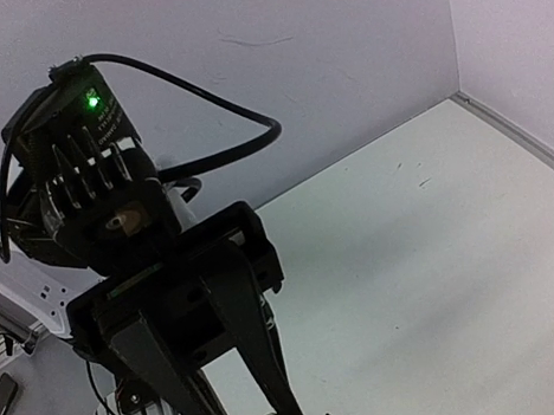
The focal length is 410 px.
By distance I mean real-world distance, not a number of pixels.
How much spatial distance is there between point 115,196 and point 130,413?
1.818 ft

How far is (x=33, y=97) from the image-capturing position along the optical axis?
0.192 metres

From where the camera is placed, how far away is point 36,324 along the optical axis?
2.385 feet

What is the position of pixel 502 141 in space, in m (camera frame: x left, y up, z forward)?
(-0.398, 0.124, 0.644)

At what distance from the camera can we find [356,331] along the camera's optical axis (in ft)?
1.698

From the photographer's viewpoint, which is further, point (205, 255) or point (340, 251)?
point (340, 251)

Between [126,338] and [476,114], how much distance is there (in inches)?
29.85

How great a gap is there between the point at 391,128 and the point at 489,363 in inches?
19.29

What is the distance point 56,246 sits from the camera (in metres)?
0.244

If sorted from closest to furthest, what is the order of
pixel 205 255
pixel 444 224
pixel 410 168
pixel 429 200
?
pixel 205 255 < pixel 444 224 < pixel 429 200 < pixel 410 168

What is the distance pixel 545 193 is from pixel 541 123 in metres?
0.145

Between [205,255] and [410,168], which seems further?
[410,168]

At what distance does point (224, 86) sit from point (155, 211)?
0.514 m

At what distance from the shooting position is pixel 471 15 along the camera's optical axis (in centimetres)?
61.8

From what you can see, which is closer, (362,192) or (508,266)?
(508,266)

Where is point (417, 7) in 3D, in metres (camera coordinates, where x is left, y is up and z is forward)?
(-0.245, 0.362, 0.642)

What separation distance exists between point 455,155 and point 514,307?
0.995 ft

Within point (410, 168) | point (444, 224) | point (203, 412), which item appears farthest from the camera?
point (410, 168)

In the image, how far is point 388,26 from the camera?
647 mm

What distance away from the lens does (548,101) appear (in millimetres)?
554

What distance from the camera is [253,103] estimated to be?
647 mm

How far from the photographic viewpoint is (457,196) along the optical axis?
1.978ft

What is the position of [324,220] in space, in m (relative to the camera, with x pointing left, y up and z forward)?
(-0.079, -0.021, 0.670)
